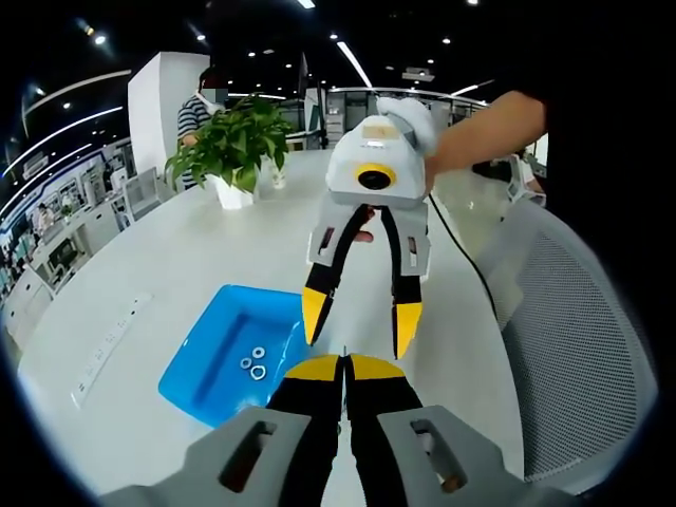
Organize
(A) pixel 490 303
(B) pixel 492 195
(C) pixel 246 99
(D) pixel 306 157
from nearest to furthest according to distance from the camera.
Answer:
(A) pixel 490 303 < (C) pixel 246 99 < (D) pixel 306 157 < (B) pixel 492 195

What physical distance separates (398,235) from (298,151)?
1.727 meters

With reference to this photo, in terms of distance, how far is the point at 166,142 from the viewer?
190.9 cm

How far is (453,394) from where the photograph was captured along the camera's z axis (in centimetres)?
17.9

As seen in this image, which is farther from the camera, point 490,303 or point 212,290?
point 212,290

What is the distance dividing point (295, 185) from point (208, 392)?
2.423 feet

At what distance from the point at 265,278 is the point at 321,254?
202 millimetres

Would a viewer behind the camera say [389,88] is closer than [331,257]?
No

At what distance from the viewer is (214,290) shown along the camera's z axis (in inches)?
12.78

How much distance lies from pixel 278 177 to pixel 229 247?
0.399 metres

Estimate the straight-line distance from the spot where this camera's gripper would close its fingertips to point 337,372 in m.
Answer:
0.026

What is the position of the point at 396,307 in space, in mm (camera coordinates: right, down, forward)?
(43, 42, 168)

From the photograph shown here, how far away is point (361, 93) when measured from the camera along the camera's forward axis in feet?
16.293

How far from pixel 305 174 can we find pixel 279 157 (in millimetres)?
348

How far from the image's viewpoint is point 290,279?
0.350 m

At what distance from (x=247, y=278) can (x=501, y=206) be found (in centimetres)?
371.2

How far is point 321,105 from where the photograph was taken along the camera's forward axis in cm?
161.0

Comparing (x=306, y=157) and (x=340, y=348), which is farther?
(x=306, y=157)

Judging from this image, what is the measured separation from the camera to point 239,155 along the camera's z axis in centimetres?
49.9

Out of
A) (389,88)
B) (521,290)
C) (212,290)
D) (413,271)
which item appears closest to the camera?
(413,271)

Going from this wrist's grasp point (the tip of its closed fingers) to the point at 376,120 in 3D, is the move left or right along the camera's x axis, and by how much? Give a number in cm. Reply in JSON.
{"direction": "right", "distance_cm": 2.1}

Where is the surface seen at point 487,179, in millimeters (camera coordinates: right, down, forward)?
(3390, -1746, 4198)

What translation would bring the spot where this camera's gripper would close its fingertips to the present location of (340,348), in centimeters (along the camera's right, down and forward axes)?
(-0.5, 5.1, 12.8)

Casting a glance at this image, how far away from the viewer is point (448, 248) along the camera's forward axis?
40.9 centimetres

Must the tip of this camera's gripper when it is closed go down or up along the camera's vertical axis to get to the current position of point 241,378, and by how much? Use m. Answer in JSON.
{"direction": "down", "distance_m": 0.080}

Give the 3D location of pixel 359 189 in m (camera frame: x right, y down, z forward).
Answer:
(0.013, -0.048, 0.161)

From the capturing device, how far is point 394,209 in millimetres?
184
